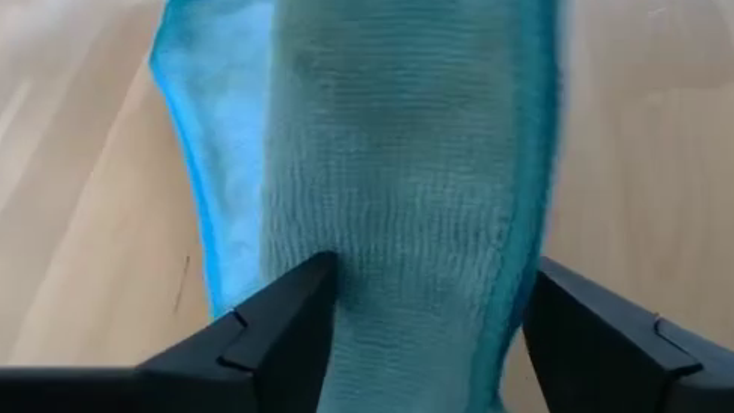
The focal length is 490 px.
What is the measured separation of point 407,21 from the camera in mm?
92

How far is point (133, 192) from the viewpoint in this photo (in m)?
0.231

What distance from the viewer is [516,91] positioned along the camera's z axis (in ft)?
0.297

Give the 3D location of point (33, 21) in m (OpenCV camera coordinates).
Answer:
(-0.241, -0.134, 0.356)

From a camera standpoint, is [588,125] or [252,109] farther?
[252,109]

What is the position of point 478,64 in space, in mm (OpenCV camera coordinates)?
(21, -27, 91)

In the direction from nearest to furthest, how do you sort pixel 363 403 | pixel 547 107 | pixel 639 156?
pixel 547 107 < pixel 363 403 < pixel 639 156

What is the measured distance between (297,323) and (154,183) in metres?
0.180

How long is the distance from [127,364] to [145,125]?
0.405 ft

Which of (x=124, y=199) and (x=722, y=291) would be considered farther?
(x=124, y=199)

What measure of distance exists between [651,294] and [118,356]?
18.6 centimetres

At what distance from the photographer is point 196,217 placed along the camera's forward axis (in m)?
0.210

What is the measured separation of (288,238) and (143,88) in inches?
8.11

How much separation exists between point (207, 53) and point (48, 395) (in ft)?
0.803

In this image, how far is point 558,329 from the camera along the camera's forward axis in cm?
8.4

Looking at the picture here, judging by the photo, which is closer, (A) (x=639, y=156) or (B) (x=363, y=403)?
(B) (x=363, y=403)

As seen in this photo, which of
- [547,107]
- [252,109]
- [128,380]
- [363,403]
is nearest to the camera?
[128,380]

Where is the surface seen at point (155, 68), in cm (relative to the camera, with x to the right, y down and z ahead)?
(-11.2, -7.3, 26.1)

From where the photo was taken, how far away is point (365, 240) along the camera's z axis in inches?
4.10

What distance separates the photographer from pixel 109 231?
0.733ft

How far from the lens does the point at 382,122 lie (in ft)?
0.320

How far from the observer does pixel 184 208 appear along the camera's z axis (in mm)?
215

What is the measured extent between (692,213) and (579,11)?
0.100m
